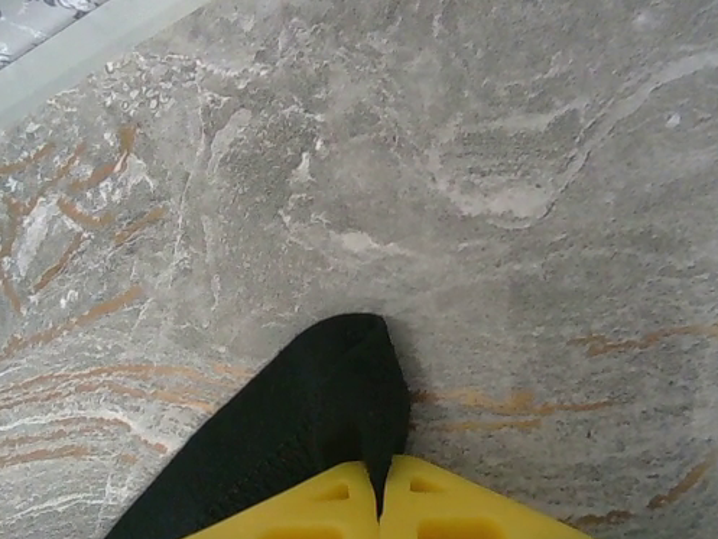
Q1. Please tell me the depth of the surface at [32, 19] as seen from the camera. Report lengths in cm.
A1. About 13.9 cm

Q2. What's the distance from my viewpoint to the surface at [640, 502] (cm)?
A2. About 8.3 cm

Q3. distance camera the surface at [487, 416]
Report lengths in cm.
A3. About 9.2 cm

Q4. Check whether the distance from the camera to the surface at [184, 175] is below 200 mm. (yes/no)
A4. Yes

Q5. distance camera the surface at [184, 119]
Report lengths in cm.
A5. About 11.8 cm

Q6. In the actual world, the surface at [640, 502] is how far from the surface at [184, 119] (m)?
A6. About 0.109 m

